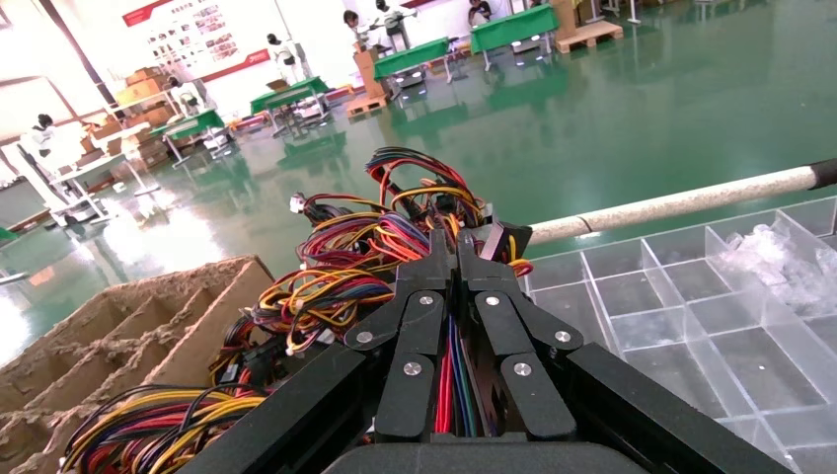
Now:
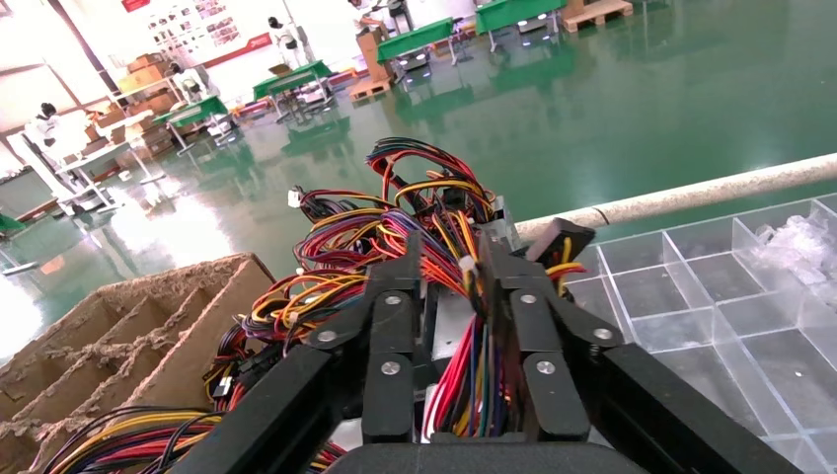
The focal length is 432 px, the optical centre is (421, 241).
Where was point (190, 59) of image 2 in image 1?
[188, 73]
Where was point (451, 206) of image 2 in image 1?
[444, 211]
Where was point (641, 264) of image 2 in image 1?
[621, 269]
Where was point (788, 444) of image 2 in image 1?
[746, 425]
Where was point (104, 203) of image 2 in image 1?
[97, 214]
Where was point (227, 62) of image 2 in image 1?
[225, 77]
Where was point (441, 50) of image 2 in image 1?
[437, 69]
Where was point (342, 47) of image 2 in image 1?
[339, 65]
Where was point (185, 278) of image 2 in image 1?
[189, 279]
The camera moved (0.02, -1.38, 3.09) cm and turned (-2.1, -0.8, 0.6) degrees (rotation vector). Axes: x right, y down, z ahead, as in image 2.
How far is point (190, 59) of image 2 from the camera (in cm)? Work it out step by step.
Same point in image 1: (188, 73)
Lens distortion: small
Corrected for the turn = (188, 73) rotated by (2.1, 0.8, -0.6) degrees = (190, 58)
Disparity in y = 58 − 59 = -1 px, too small to triangulate
Estimated depth ≈ 665.2 cm
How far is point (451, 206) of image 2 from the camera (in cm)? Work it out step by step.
Same point in image 1: (444, 211)
Lens distortion: small
Corrected for the turn = (444, 211) rotated by (2.1, 0.8, -0.6) degrees = (450, 195)
Disparity in y = 195 − 206 = -11 px
Pixels from centre = 195 − 241 = -46 px
Depth = (focal length × move down − pixels from centre × move ahead) / disparity = (432 × (-1.38) − (-46) × 3.09) / (-11) = (-596.16 − (-142.14)) / (-11) = -454.02 / (-11) = 41.3 cm
